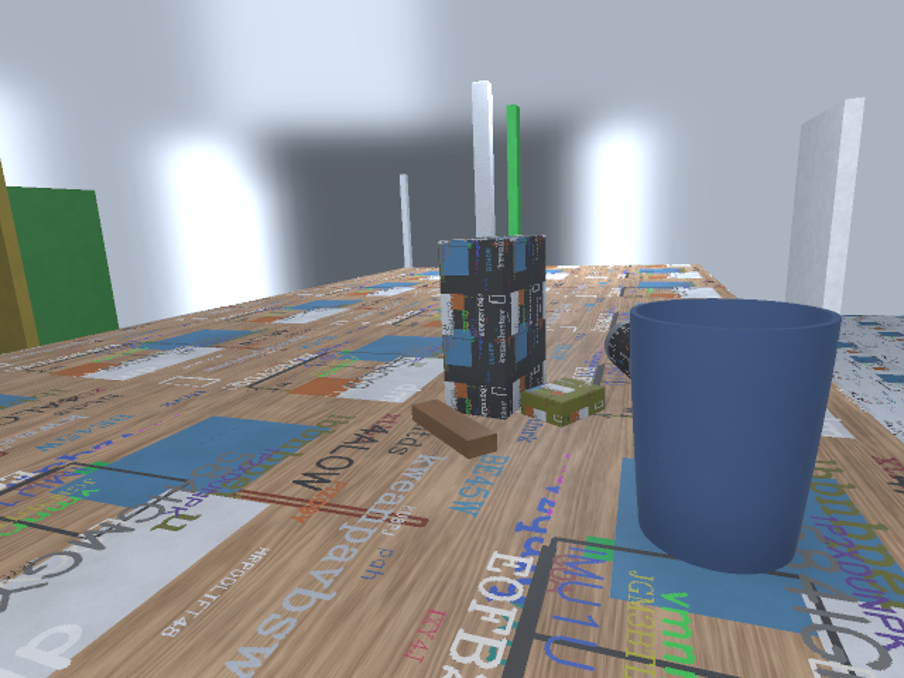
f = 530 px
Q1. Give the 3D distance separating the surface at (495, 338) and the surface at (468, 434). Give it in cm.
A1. 8.7cm

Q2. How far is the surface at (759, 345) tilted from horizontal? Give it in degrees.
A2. 88 degrees

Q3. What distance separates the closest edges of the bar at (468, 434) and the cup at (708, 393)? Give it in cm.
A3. 10.8cm

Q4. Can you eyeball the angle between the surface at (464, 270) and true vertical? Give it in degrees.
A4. 0 degrees

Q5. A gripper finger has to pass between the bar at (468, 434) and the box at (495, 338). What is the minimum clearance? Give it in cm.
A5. 1.0cm

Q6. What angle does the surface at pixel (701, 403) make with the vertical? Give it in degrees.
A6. 3 degrees

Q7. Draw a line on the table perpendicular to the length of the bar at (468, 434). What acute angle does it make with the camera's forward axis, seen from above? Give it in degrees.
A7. 61 degrees

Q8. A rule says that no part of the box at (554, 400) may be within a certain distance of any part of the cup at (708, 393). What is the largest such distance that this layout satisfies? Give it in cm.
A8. 11.3cm

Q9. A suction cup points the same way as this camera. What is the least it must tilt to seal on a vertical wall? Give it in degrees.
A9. 12 degrees

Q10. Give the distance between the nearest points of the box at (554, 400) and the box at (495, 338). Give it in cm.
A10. 0.7cm

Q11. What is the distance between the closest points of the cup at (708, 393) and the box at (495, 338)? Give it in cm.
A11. 14.3cm

